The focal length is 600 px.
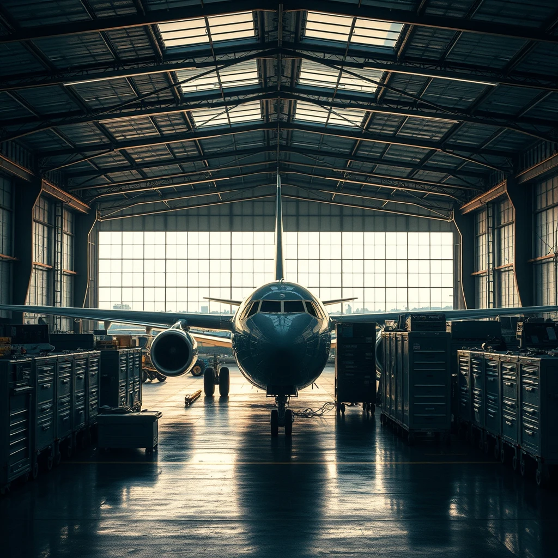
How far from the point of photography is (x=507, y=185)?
121 ft

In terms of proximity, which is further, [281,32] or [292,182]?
[292,182]

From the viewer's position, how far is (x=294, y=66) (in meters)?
29.5

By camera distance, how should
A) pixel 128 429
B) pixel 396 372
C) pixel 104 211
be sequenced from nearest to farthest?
pixel 128 429 < pixel 396 372 < pixel 104 211

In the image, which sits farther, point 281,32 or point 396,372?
point 281,32

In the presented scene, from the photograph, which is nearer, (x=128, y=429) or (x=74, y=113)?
(x=128, y=429)

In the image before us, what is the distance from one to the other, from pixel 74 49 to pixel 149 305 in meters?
27.0

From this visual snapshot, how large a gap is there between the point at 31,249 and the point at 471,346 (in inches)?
1126

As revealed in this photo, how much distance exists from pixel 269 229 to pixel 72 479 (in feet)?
132

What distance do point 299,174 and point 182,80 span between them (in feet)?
52.2

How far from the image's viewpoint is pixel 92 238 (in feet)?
158

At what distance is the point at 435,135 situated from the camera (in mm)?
34375

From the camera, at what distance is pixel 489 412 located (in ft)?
41.6

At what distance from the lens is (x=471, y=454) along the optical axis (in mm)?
12852

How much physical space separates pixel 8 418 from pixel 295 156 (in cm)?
3735

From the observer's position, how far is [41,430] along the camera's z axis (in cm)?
1096

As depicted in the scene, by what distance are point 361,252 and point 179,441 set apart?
37.1m

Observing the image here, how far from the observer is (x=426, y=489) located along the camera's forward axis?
32.5 ft

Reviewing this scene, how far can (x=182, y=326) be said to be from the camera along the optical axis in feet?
71.3

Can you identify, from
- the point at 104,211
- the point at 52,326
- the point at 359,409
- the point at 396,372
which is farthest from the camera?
the point at 104,211

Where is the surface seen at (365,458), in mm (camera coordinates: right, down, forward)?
(1814, 3748, 12430)

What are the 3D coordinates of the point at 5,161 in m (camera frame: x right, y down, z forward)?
(-14.50, -6.22, 31.53)

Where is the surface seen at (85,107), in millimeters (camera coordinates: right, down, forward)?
(-9705, -8613, 29828)
